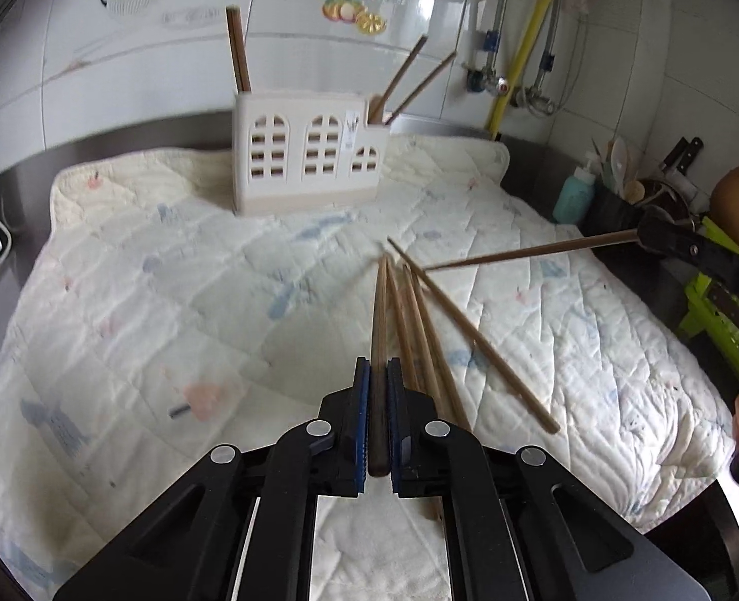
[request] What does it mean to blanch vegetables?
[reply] Boil briefly, then cool in ice water.
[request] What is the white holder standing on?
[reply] It is standing on a pale quilted cloth with a faded pattern.
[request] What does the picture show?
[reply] A black gripper holds a wooden chopstick over a quilted cloth, with more chopsticks lying nearby and a white holder behind them.
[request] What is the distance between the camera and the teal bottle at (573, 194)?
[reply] Roughly 0.476 m.
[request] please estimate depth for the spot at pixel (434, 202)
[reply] 0.442 m from the camera.
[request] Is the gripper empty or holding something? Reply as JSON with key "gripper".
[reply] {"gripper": "holding something"}
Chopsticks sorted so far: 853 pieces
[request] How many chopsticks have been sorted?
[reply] 853 pieces have been sorted so far.
